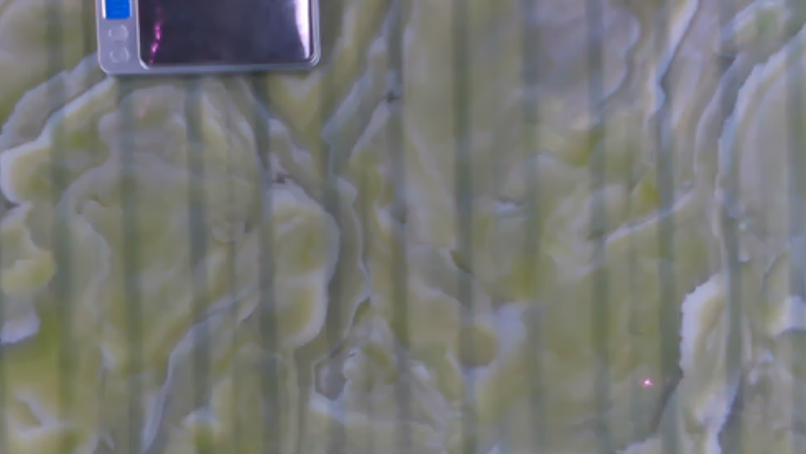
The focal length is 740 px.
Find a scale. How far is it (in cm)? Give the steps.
Location: (171, 32)
Endpoints: (99, 32), (318, 32)
Apparent size = 318 - 99 = 219 px
True size: about 12.7 cm
Depth = focal length * true size / apparent size = 740 * 12.7 / 219 = 42.9 cm
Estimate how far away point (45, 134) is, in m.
0.444
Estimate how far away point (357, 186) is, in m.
0.448
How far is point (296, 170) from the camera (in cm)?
44.7
